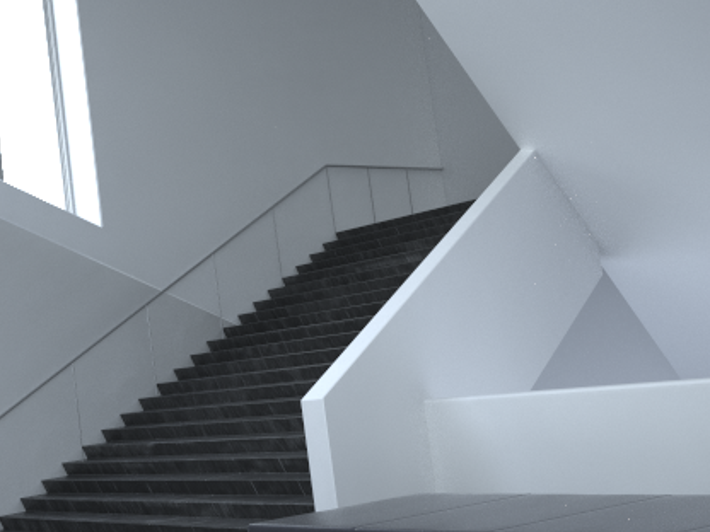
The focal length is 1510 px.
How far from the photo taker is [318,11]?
82.1 ft

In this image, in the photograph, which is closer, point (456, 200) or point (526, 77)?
point (526, 77)

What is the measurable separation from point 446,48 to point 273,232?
5.74 metres

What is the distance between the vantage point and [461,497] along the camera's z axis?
34.0ft

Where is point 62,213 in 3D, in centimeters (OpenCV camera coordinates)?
(-387, -68, 1979)

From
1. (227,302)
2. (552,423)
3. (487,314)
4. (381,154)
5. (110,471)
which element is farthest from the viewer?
(381,154)

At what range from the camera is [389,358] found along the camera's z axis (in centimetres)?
1410

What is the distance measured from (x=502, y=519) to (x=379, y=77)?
17.9m

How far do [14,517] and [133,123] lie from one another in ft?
19.8

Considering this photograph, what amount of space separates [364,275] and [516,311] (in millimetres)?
4543

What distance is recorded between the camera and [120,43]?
21120 millimetres

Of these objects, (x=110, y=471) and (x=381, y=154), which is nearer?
(x=110, y=471)

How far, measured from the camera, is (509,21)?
51.5 ft

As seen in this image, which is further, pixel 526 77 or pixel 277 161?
pixel 277 161

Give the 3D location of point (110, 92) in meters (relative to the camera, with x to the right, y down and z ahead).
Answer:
(-3.40, -2.41, 20.82)

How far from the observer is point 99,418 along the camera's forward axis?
1985 centimetres

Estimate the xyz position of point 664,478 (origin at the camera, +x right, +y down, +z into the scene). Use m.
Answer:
(2.38, 1.64, 12.34)

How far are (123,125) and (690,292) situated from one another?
25.6 feet

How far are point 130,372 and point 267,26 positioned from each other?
21.3 ft

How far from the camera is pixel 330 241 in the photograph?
24.4 metres

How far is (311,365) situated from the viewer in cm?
1813

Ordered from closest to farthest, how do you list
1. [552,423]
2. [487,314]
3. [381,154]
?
1. [552,423]
2. [487,314]
3. [381,154]

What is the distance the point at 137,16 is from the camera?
2149cm
